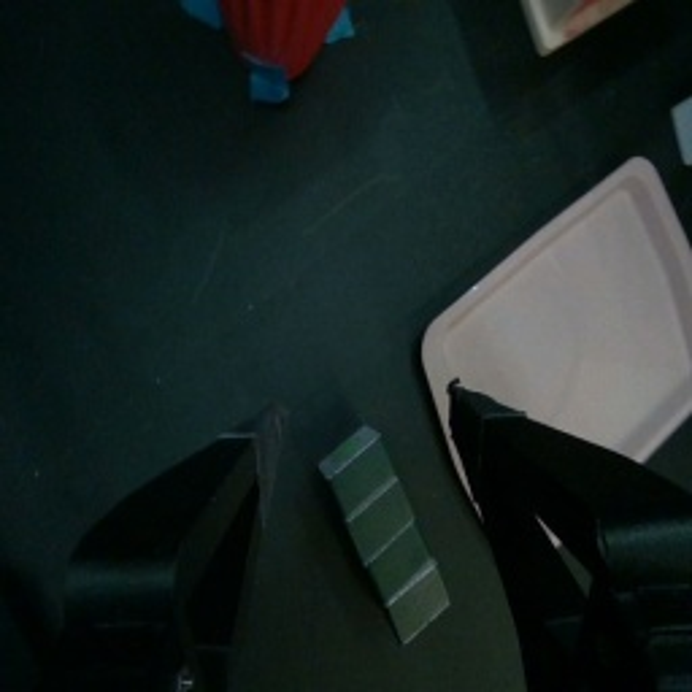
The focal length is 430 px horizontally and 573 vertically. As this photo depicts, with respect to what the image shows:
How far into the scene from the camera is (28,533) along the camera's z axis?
0.740 feet

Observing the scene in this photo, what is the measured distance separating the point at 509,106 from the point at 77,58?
26.4 cm

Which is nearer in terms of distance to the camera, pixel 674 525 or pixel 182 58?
pixel 674 525

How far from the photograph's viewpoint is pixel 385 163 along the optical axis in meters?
0.27

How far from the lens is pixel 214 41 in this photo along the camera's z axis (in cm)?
24.7

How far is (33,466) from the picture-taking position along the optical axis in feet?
0.74

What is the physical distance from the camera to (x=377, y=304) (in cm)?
26.4

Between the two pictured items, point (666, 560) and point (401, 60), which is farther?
point (401, 60)

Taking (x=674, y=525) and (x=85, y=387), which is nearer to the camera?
(x=674, y=525)

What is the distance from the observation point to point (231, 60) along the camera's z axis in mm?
249

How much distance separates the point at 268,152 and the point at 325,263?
0.06 meters

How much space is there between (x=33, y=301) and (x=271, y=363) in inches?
5.13

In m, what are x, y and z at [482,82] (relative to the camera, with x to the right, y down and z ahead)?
(0.090, -0.133, 0.280)

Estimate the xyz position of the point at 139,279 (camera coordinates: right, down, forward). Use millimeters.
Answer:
(-117, -29, 238)

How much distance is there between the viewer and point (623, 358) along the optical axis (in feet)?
0.97

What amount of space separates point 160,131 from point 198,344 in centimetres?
9.4

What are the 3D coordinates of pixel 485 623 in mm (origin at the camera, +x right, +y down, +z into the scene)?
(90, 134, 274)

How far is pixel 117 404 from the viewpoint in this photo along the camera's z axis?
0.771 feet

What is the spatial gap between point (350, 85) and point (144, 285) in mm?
153

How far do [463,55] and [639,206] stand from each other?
0.492 ft

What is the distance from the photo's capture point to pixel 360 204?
0.26 meters
